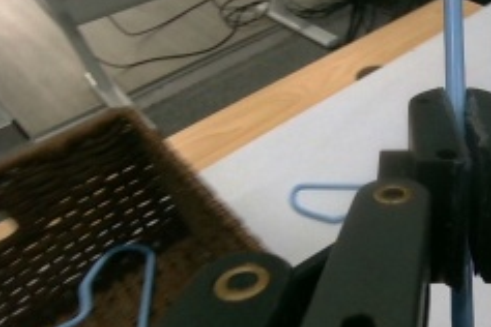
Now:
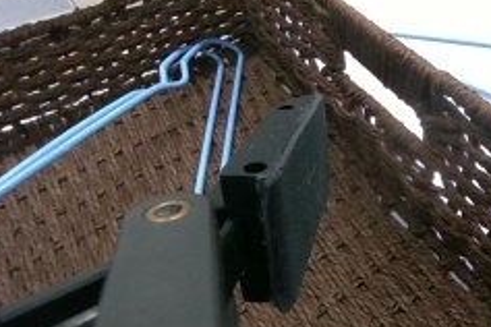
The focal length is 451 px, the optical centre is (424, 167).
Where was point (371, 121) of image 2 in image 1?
out of view
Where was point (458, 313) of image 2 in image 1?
out of view
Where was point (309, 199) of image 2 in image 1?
on the gripper
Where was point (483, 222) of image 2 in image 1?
out of view
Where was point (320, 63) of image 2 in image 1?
hidden
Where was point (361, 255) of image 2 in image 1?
out of view
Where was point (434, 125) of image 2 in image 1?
out of view
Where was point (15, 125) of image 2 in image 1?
out of view
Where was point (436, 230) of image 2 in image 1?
out of view
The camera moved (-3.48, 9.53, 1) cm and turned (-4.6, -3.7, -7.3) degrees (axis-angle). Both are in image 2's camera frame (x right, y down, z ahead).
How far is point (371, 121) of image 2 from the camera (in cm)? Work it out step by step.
Same point in image 1: out of view, so can't triangulate
Estimated depth ≈ 25.9 cm
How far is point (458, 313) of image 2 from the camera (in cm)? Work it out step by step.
Same point in image 1: out of view, so can't triangulate
Estimated depth ≈ 23.8 cm
